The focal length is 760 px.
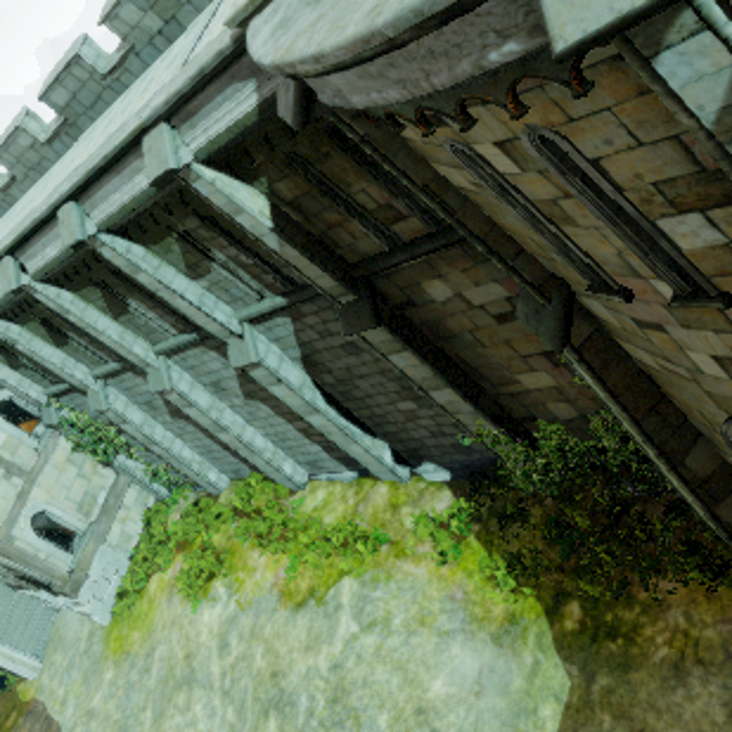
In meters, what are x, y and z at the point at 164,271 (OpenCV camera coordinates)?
(-4.10, -1.93, 14.88)

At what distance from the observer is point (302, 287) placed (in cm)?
1432

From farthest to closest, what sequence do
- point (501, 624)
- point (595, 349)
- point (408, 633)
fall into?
point (408, 633) > point (501, 624) > point (595, 349)

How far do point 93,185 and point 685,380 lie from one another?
9.83 metres

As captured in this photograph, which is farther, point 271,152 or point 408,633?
point 408,633

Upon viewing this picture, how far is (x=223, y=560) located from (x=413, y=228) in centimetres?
1295

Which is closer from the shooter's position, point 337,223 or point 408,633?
point 337,223

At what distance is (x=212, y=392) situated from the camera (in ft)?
63.6

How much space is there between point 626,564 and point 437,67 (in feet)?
34.8

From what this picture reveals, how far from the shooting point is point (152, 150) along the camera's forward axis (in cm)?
1131

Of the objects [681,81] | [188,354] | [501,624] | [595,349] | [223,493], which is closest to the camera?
[681,81]

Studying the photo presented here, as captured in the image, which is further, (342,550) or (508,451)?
(342,550)

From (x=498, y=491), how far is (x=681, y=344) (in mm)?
8174

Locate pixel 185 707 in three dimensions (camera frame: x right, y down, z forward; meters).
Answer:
(-4.68, 8.40, 20.15)

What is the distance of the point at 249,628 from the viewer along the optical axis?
19.4 metres

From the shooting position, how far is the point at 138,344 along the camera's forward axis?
59.9 feet

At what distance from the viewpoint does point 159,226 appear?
13882 millimetres

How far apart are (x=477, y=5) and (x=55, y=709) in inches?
1020

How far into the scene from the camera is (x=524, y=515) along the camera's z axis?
629 inches

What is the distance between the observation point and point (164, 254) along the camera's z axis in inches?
579

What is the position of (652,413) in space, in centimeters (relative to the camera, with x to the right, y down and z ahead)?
(364, 50, 1116)

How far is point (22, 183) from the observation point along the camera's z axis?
65.9 feet

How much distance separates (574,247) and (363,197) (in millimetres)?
4586
